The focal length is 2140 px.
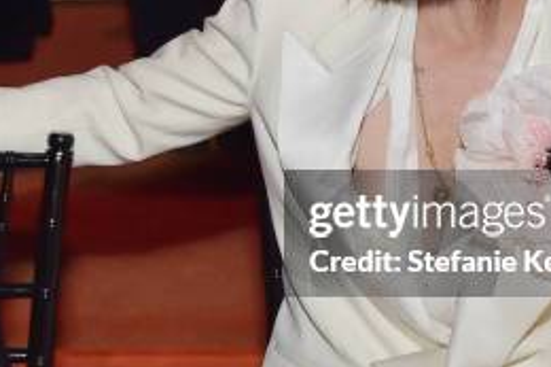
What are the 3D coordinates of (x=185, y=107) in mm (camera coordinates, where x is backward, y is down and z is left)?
(-2922, -104, 123)

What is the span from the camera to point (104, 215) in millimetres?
4725

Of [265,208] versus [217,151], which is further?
[217,151]

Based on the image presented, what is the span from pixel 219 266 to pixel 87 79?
5.32 ft

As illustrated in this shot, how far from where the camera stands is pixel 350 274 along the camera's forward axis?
2.82 metres

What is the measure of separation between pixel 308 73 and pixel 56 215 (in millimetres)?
402

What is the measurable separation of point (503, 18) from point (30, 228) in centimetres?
189

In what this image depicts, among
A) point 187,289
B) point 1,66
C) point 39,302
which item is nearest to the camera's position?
point 39,302

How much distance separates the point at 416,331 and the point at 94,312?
1.57m

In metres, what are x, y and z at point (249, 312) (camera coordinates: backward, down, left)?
(-4.25, 0.26, 0.05)

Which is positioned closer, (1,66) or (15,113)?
(15,113)

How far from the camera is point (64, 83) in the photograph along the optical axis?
287cm

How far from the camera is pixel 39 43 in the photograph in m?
5.83

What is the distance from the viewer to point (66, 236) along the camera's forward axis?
458cm

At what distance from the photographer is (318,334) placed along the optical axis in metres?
2.84

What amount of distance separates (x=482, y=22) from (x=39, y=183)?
2.10 metres

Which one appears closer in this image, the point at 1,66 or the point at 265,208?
the point at 265,208

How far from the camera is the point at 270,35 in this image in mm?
2878

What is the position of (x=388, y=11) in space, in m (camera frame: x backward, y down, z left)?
(-2.90, -0.23, -0.15)

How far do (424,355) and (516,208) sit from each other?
36cm

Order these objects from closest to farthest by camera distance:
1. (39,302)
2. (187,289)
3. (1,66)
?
(39,302) < (187,289) < (1,66)

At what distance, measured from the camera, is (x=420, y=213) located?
9.30 feet

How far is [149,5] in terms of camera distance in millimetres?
4686
